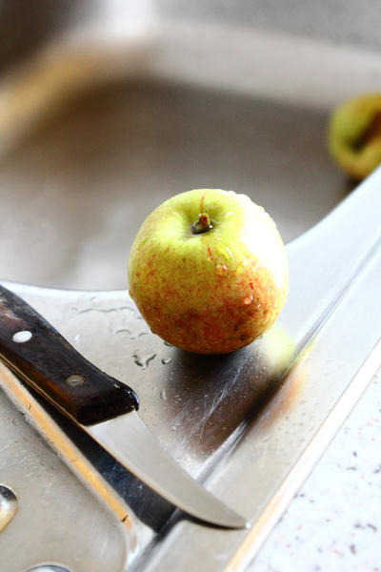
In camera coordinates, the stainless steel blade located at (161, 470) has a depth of 44 centimeters.
